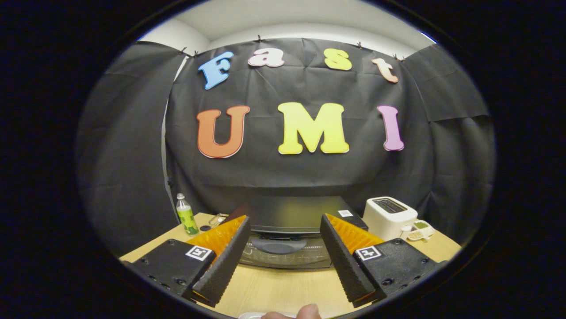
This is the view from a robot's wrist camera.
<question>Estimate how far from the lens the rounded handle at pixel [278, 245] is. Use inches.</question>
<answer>Close to 9.4 in.</answer>
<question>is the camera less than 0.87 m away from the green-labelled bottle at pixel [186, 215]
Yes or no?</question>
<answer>yes</answer>
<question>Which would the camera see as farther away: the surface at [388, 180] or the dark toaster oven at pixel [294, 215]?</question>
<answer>The surface at [388, 180], it's more distant.</answer>
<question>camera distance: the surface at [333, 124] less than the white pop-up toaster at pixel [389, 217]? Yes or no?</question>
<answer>no</answer>
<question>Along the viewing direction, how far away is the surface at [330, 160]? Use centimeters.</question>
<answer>64.8 cm from the camera.</answer>
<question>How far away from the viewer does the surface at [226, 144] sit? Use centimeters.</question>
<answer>I'd say 65.5 cm.</answer>
